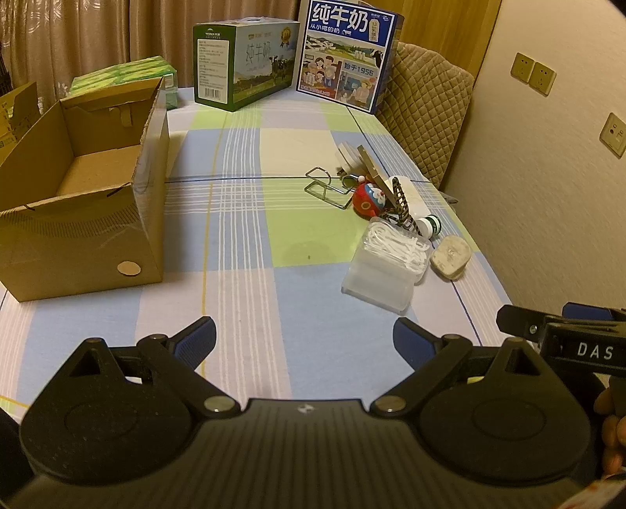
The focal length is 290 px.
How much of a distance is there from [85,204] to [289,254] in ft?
0.75

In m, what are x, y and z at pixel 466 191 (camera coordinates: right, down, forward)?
(0.604, -0.213, 0.965)

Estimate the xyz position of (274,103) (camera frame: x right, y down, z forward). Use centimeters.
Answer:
(-7.6, -35.1, 65.0)

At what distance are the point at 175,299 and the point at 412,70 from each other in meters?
0.85

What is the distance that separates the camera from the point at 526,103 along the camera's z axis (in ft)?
2.05

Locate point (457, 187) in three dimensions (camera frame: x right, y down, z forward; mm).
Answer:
(587, -234, 1011)

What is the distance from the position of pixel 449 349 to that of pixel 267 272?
253mm

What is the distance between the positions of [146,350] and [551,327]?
199 millimetres

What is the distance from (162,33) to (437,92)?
132.4 cm

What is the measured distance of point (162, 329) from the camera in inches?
9.86

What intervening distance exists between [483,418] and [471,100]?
1143 millimetres

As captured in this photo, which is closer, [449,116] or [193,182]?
[193,182]

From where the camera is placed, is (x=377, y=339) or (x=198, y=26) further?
(x=198, y=26)

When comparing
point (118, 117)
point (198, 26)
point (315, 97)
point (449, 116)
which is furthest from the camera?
point (449, 116)

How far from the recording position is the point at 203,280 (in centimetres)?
29.8

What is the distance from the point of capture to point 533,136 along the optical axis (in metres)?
0.63

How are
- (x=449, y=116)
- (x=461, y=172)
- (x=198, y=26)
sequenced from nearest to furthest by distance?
(x=198, y=26)
(x=449, y=116)
(x=461, y=172)

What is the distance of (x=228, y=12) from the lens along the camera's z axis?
42.70 inches

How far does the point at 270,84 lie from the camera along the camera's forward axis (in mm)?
662

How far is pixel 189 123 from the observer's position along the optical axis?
0.54m

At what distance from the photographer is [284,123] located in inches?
22.81

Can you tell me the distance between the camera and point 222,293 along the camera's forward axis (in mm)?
291

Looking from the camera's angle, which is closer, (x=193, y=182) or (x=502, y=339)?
(x=502, y=339)
